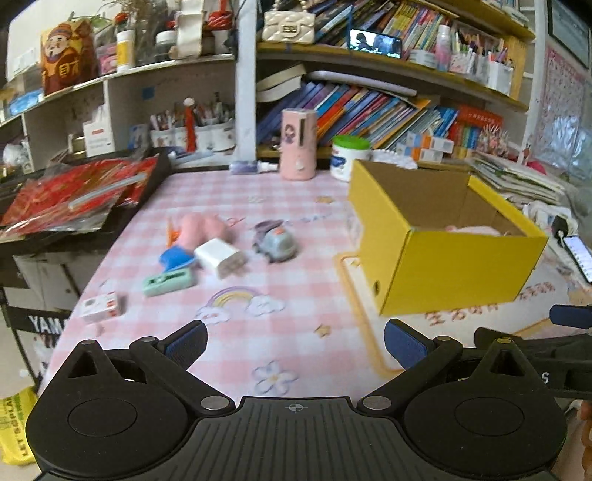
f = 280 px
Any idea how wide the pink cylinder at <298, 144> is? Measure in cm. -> 8.1 centimetres
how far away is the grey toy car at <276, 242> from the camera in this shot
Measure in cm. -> 36.2 centimetres
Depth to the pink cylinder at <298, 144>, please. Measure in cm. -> 57.7 centimetres
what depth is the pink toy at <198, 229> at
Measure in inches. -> 14.4 inches
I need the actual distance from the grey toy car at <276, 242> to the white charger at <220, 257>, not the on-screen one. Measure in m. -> 0.075 metres
